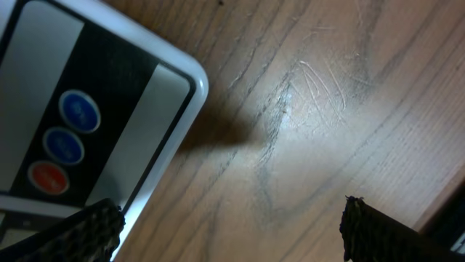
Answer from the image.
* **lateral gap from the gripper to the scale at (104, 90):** left 42 millimetres
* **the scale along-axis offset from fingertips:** 6 millimetres
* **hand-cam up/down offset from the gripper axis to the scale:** up 50 millimetres
